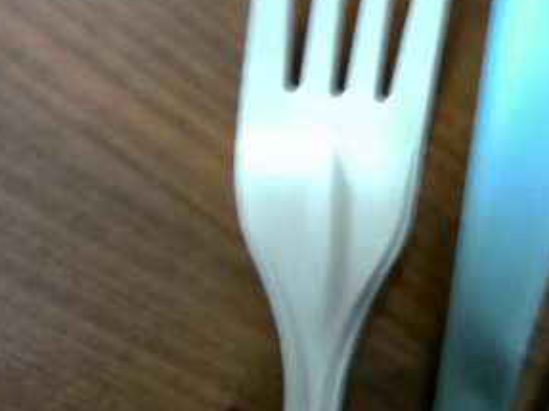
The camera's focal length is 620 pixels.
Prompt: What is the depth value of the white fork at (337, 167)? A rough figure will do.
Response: 89 millimetres.

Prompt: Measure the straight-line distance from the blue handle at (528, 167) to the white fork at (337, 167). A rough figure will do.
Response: 28 millimetres.

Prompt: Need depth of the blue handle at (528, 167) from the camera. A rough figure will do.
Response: 87 millimetres.

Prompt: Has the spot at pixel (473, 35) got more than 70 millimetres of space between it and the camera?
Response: Yep.

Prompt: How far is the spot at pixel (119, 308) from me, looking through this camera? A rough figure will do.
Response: 100 millimetres.

